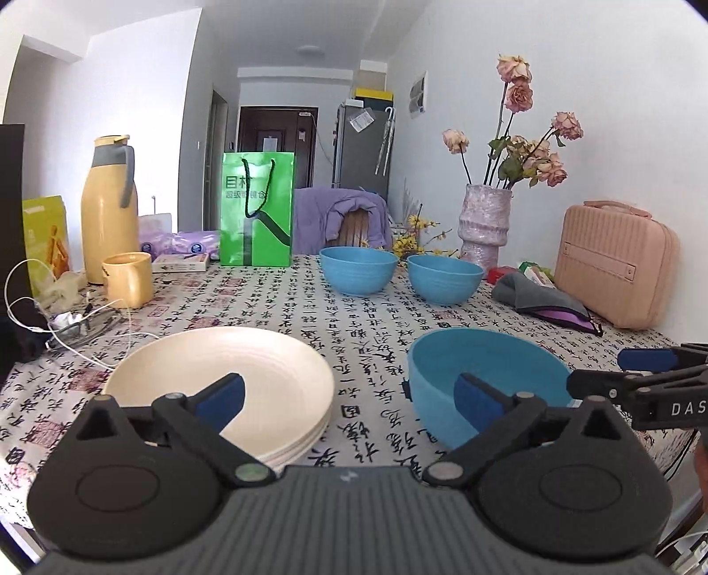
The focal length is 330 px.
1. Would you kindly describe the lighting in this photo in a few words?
Bright and even indoor light
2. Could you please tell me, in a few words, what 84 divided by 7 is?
It is 12
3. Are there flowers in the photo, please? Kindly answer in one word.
Yes
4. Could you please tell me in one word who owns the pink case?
Unknown
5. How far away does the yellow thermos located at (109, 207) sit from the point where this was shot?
around 51.5 cm
